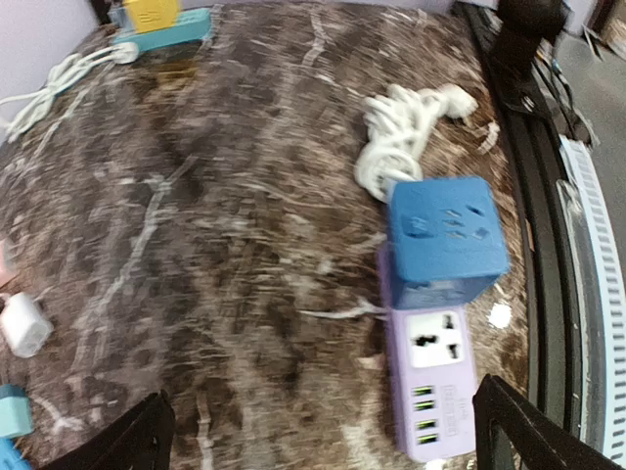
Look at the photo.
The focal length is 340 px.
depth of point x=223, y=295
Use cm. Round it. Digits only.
25
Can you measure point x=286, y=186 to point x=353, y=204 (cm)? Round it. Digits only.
6
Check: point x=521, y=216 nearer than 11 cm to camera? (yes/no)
No
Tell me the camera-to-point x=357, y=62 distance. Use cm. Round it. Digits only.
37
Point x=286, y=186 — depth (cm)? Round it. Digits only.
29
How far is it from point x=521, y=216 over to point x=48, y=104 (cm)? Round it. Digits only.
63
